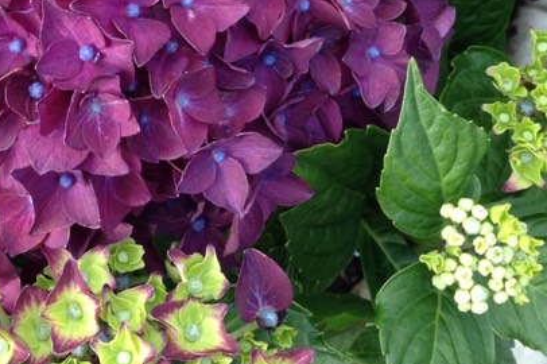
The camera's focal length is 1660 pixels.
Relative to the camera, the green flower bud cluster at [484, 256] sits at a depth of 47.8 cm.
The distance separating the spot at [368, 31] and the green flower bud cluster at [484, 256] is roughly 7.5 cm.
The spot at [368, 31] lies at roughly 46.6 cm from the camera.
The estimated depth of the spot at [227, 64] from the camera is 44.8 cm.
